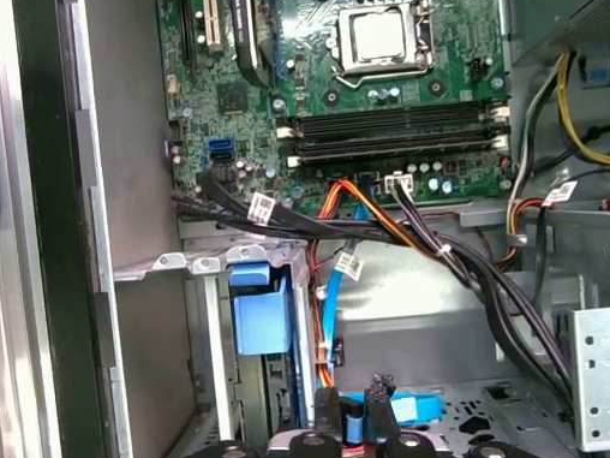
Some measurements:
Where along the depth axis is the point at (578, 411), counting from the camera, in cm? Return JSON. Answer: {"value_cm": 19.7}
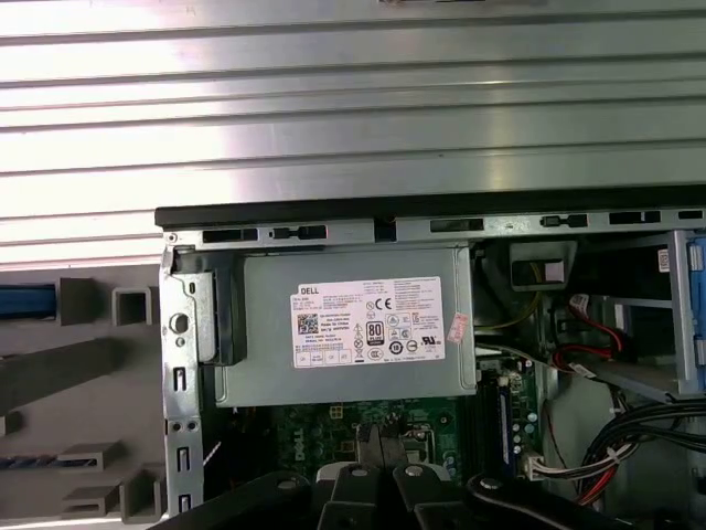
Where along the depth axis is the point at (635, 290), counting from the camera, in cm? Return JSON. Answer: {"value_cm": 26.3}
